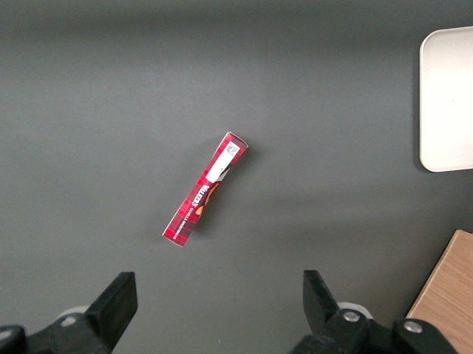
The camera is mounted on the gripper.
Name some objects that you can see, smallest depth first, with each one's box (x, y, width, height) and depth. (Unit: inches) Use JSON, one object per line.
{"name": "red snack box", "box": [163, 132, 85, 114], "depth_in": 18.7}
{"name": "white plastic tray", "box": [420, 27, 53, 145], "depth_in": 20.8}
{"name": "brown wooden board", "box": [407, 230, 66, 124], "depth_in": 21.6}

